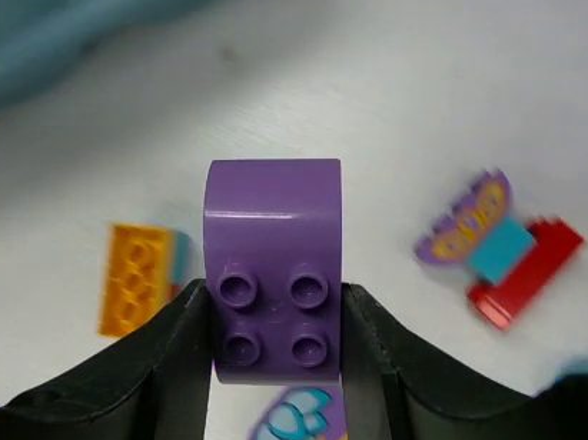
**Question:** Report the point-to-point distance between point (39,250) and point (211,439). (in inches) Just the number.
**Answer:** 6.3

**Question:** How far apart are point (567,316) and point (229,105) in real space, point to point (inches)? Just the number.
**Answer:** 9.1

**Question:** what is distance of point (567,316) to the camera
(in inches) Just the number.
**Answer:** 12.4

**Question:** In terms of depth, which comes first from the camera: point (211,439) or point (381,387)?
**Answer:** point (381,387)

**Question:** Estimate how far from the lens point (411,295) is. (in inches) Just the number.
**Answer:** 12.8

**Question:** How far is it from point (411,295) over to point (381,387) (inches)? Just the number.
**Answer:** 9.9

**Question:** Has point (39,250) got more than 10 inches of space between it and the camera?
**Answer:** Yes.

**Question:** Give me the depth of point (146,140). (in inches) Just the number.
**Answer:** 13.9

